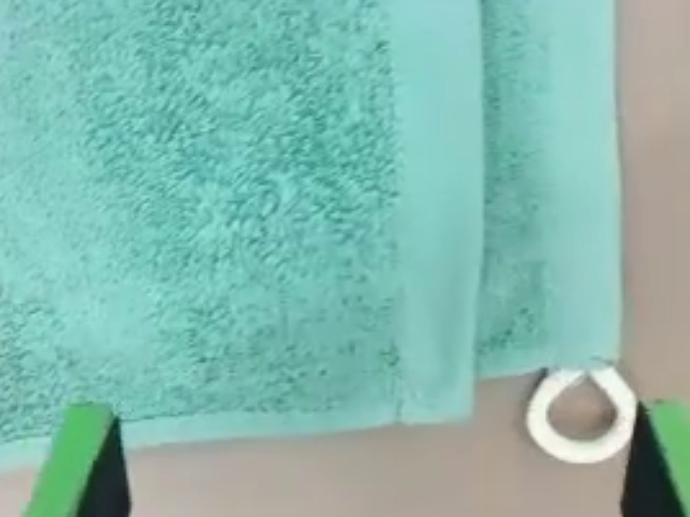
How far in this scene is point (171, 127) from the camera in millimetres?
193

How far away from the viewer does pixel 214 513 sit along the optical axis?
0.24 m

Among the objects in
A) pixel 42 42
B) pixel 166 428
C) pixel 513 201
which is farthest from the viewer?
pixel 166 428

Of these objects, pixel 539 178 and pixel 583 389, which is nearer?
pixel 539 178

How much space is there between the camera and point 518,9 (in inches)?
7.24

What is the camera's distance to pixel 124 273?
0.21 metres

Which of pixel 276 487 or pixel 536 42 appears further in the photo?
pixel 276 487

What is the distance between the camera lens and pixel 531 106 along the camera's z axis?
0.19m

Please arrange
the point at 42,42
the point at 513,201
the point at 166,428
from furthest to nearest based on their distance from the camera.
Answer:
the point at 166,428 → the point at 513,201 → the point at 42,42

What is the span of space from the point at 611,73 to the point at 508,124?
0.03 m

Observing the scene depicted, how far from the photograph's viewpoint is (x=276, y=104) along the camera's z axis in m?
0.19

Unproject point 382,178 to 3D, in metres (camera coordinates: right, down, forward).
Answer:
(0.008, -0.017, 0.200)

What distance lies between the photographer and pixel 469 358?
0.731 ft

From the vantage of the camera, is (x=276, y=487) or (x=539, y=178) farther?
(x=276, y=487)

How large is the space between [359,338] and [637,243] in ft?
0.23

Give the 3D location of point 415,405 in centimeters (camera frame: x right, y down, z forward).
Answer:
(1.7, 3.6, 22.9)

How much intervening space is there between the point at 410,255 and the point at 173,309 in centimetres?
5.6

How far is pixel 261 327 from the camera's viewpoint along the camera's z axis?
0.22 meters

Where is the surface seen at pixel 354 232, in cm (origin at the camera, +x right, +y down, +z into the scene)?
(0.2, -0.6, 20.5)

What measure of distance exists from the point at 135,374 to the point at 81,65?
7.7 cm

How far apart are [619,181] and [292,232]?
7.4 centimetres

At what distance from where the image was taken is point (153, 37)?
7.23 inches

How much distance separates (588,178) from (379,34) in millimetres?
57
